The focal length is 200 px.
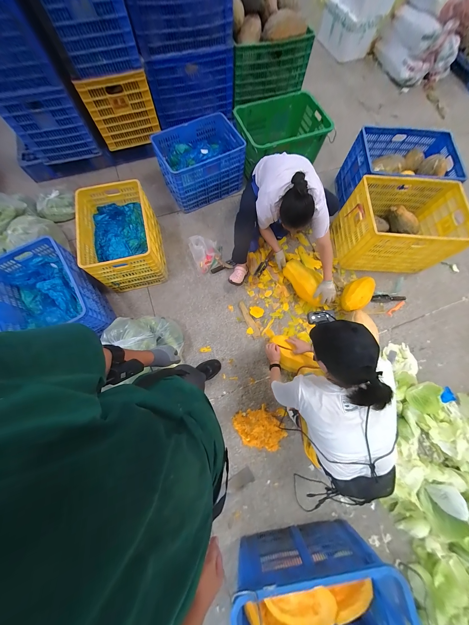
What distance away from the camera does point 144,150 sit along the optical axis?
7.095 ft

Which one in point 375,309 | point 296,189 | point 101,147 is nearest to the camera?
point 296,189

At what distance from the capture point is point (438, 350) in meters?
1.417

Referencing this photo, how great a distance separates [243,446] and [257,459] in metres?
0.104

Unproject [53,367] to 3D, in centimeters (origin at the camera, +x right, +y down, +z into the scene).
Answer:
(-22.2, 6.8, 24.8)

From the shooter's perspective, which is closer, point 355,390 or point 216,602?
point 355,390

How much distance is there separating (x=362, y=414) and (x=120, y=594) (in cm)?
73.8

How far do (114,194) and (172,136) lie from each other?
970 millimetres

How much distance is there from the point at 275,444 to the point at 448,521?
943 mm

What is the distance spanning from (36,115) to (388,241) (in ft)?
8.892

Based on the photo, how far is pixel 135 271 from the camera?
1.345 metres

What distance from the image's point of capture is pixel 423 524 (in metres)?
1.047

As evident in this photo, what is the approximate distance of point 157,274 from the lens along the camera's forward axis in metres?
1.446

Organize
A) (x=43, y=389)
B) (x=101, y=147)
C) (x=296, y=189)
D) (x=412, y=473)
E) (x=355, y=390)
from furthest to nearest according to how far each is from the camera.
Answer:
(x=101, y=147)
(x=412, y=473)
(x=296, y=189)
(x=355, y=390)
(x=43, y=389)

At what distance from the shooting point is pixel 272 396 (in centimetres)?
127.1

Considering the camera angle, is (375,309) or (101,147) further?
(101,147)

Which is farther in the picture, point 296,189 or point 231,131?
point 231,131

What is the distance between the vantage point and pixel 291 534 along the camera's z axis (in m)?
1.036

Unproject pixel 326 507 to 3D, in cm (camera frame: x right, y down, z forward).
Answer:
(52.6, 110.9, 114.7)

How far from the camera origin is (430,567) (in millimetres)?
1010

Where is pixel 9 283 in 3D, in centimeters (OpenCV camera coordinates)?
(-137.9, -17.9, 123.5)

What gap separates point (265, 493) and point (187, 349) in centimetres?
94.6

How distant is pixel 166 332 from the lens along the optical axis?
125.9 centimetres
